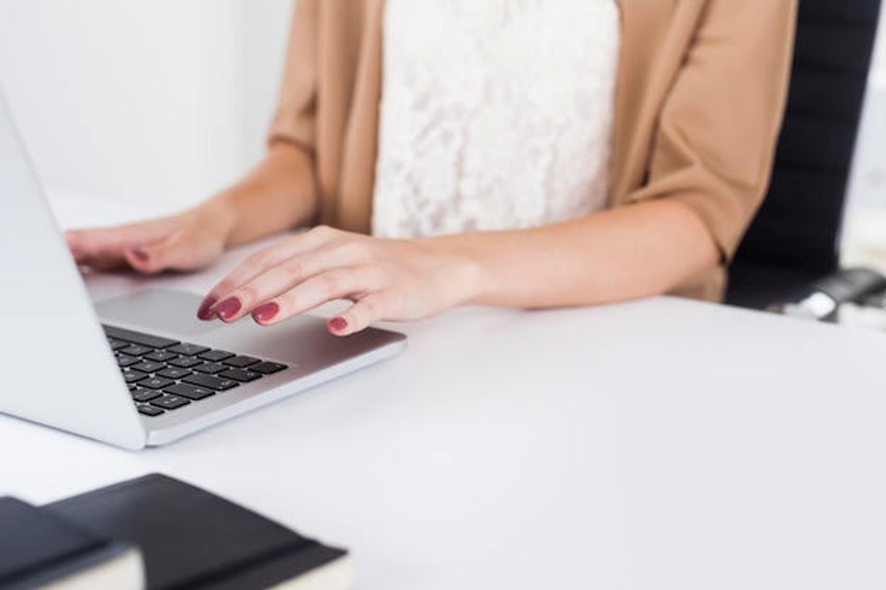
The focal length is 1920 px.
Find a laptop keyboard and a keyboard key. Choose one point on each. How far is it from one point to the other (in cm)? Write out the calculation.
Laptop keyboard: pixel (179, 369), depth ≈ 117.6 cm
Keyboard key: pixel (139, 337), depth ≈ 124.2 cm
Difference in the image plane ≈ 3.9 cm
Depth difference = 124.2 - 117.6 = 6.6 cm
Total distance = √(difference in the image plane² + depth difference²) = √(3.9² + 6.6²) = 7.7 cm
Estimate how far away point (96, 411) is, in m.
1.07
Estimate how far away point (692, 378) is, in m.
1.23
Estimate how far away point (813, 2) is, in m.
1.72
